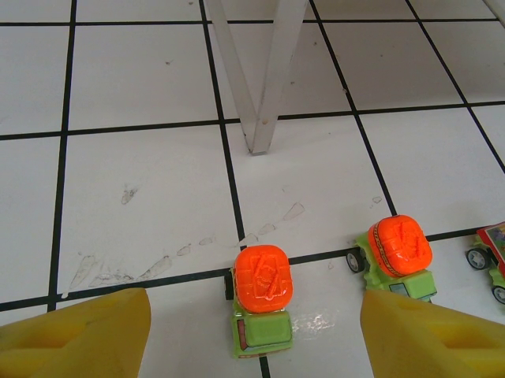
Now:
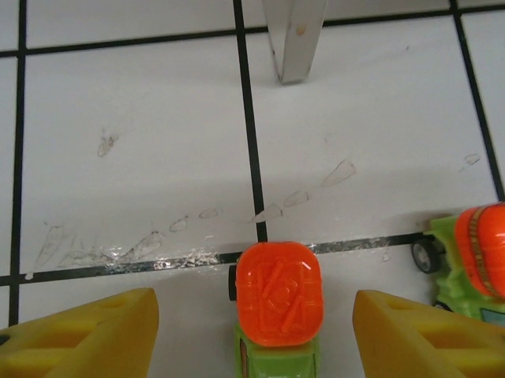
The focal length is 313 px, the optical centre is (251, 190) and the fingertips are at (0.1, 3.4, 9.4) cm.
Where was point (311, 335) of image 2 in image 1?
[286, 301]
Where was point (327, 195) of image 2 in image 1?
[287, 226]
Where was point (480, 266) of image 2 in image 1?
[383, 255]
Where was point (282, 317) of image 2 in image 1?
[267, 290]
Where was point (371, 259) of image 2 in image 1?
[320, 267]
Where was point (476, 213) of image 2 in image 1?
[376, 224]
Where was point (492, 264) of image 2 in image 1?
[387, 252]
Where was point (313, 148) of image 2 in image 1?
[275, 195]
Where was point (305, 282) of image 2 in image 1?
[280, 267]
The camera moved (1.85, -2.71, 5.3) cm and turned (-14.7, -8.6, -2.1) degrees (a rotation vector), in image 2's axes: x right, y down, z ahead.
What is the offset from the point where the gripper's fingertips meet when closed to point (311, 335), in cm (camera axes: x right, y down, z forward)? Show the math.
In image 1: (286, 301)
Lens distortion: small
Without the rotation = (286, 301) rotated by (14.7, 8.6, 2.1) degrees = (329, 220)
Shift in y = 220 − 335 = -115 px
Pixels from centre = 220 − 190 = 30 px
Depth = (focal length × move down − pixels from centre × move ahead) ÷ shift = (313 × (-2.71) − 30 × 5.3) ÷ (-115) = (-848.23 − 159) ÷ (-115) = -1007.23 ÷ (-115) = 8.8 cm
Right of the camera = (x − centre x) × depth ÷ focal length = (311 − 251) × 8.8 ÷ 313 = 1.7 cm
Down from the camera = (y − centre y) × depth ÷ focal length = (335 − 190) × 8.8 ÷ 313 = 4.1 cm
Offset = (right, down, depth) − fingertips = (1.7, 4.1, 8.8) − (0.1, 3.4, 9.4) = (1.6, 0.7, -0.6) cm
Is that point where the fingertips would close? yes
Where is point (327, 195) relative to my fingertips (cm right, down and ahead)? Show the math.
In image 1: (287, 226)
Lens distortion: small
Without the rotation = (287, 226) rotated by (14.7, 8.6, 2.1) degrees = (336, 147)
Shift in y = 147 − 195 = -48 px
Pixels from centre = 147 − 190 = -43 px
Depth = (focal length × move down − pixels from centre × move ahead) ÷ shift = (313 × (-2.71) − (-43) × 5.3) ÷ (-48) = (-848.23 − (-227.9)) ÷ (-48) = -620.33 ÷ (-48) = 12.9 cm
Right of the camera = (x − centre x) × depth ÷ focal length = (327 − 251) × 12.9 ÷ 313 = 3.1 cm
Down from the camera = (y − centre y) × depth ÷ focal length = (195 − 190) × 12.9 ÷ 313 = 0.2 cm
Offset = (right, down, depth) − fingertips = (3.1, 0.2, 12.9) − (0.1, 3.4, 9.4) = (3.0, -3.2, 3.5) cm
Is that point where the fingertips would close? no
